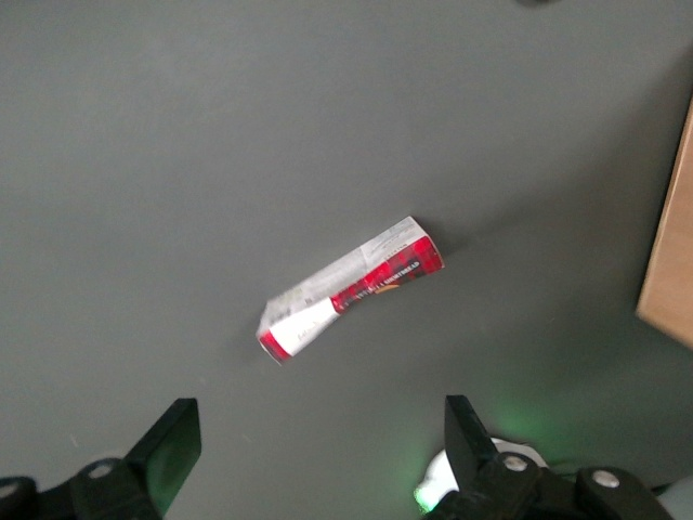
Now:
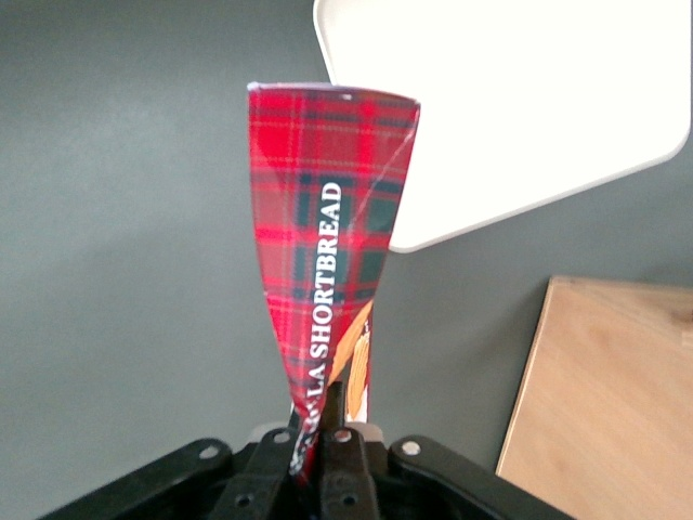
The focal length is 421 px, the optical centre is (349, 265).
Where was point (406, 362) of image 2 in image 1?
[550, 137]
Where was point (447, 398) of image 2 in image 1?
[594, 180]
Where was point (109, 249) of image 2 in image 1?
[265, 16]
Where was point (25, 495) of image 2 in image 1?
[199, 284]
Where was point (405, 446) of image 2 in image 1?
on the gripper
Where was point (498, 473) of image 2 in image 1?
[652, 269]
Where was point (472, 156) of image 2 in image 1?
out of view
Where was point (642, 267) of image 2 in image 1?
out of view
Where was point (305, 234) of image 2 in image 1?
out of view
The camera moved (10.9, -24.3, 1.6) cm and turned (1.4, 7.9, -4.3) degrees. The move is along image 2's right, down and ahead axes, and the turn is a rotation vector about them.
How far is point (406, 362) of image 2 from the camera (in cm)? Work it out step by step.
Same point in image 1: (550, 137)
Lens distortion: small
Corrected for the turn = (550, 137) rotated by (-1.4, -7.9, 4.3) degrees = (490, 167)
Shift in y = 167 - 362 = -195 px
Pixels from centre = 167 - 265 = -98 px
Depth = (focal length · move down - pixels from centre · move ahead) / shift = (421 · (-24.3) - (-98) · 1.6) / (-195) = (-10230.3 - (-156.8)) / (-195) = -10073.5 / (-195) = 51.7 cm
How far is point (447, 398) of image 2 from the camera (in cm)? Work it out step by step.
Same point in image 1: (594, 180)
Lens distortion: small
Corrected for the turn = (594, 180) rotated by (-1.4, -7.9, 4.3) degrees = (526, 211)
Shift in y = 211 - 398 = -187 px
Pixels from centre = 211 - 265 = -54 px
Depth = (focal length · move down - pixels from centre · move ahead) / shift = (421 · (-24.3) - (-54) · 1.6) / (-187) = (-10230.3 - (-86.4)) / (-187) = -10143.9 / (-187) = 54.2 cm
